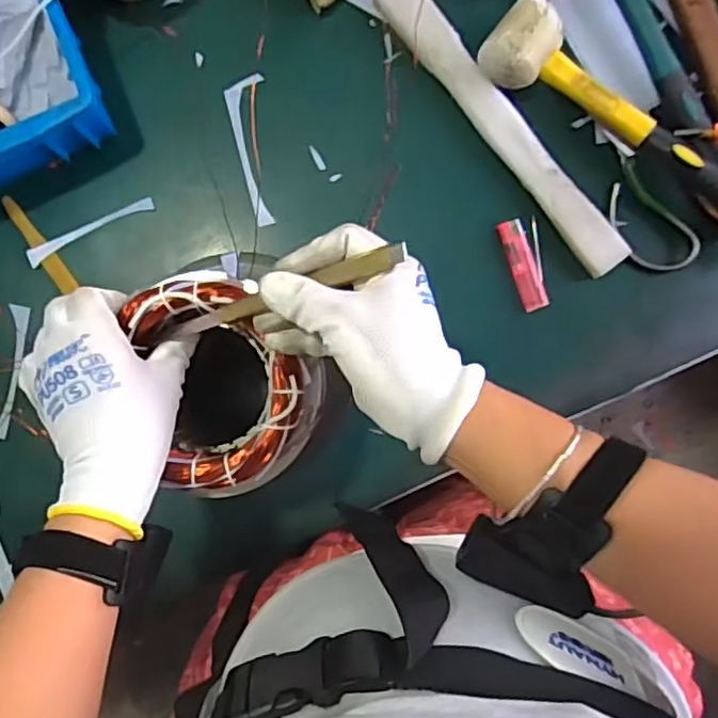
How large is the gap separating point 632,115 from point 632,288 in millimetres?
136

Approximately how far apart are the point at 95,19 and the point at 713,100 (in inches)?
20.49

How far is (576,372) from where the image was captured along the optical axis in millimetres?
590

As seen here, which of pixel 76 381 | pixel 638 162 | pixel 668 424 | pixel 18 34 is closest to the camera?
pixel 76 381

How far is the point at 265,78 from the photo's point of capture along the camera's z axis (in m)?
0.587

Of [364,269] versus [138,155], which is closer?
[364,269]

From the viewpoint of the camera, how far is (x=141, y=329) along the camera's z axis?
41.7 cm

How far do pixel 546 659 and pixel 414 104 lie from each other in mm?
451

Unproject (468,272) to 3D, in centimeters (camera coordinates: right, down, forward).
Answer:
(9.3, -7.3, 59.2)

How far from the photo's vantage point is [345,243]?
368mm

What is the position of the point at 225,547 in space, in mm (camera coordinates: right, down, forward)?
(-122, 172, 585)

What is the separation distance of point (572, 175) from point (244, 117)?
285mm

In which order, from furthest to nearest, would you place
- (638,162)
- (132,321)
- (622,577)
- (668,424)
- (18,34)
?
(668,424)
(638,162)
(18,34)
(132,321)
(622,577)

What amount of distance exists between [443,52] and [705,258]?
0.907ft

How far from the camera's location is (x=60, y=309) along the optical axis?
1.277 feet

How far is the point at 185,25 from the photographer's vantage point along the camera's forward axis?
0.591 meters

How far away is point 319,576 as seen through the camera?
1.272 feet

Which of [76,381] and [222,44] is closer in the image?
[76,381]

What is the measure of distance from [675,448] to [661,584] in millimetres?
1218

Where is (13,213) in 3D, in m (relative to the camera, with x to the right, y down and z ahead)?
(-0.307, -0.128, 0.582)

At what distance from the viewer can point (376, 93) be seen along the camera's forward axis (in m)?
0.589

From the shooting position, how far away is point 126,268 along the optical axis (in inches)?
22.98

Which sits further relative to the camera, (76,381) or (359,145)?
(359,145)
